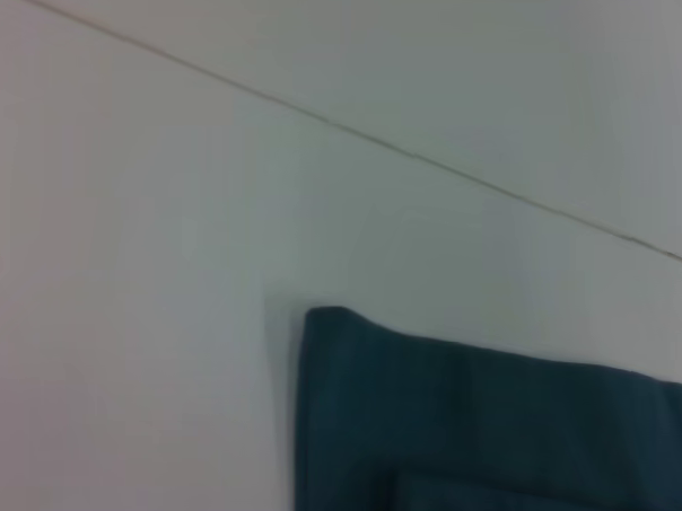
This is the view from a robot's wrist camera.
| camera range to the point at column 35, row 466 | 17.1 centimeters |
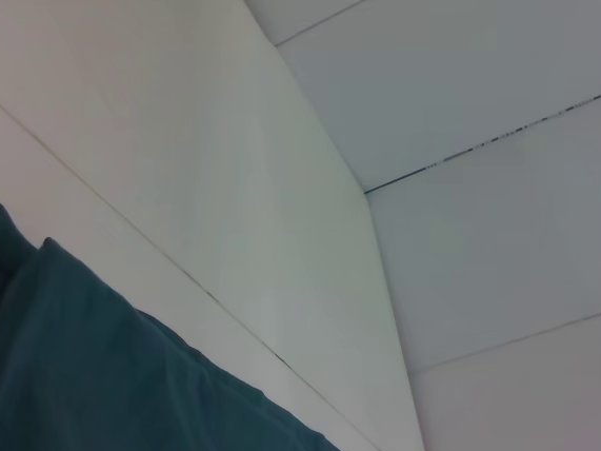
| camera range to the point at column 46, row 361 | 27.8 centimeters |
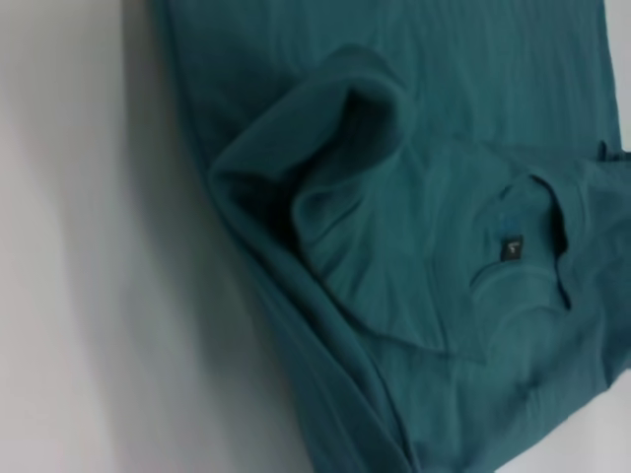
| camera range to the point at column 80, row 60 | 18.7 centimeters |
